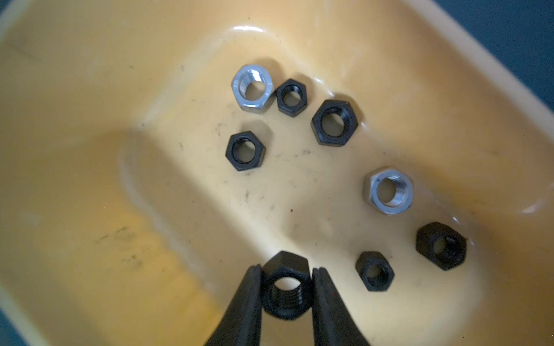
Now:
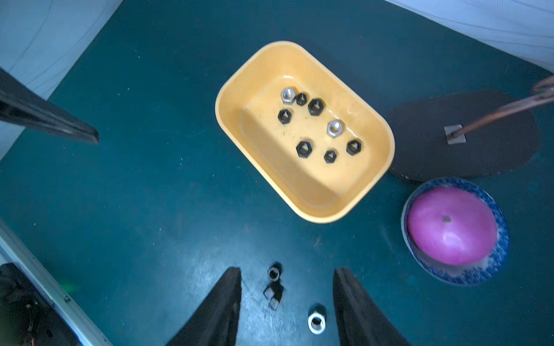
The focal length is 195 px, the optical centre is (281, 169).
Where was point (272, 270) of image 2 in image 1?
out of view
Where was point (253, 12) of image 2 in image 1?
out of view
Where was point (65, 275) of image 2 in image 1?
out of view
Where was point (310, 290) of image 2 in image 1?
out of view
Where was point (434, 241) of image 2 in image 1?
out of view
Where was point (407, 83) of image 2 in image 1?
out of view
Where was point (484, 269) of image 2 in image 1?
out of view
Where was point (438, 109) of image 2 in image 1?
out of view
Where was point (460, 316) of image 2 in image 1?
out of view
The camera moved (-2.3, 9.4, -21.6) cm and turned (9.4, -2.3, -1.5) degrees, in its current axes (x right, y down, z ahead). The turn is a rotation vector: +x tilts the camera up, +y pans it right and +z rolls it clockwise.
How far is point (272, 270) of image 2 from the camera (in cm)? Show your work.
In image 1: out of view, so can't triangulate
Depth ≈ 30.0 cm
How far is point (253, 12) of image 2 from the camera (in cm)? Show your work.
In image 1: out of view, so can't triangulate
Depth ≈ 40.4 cm
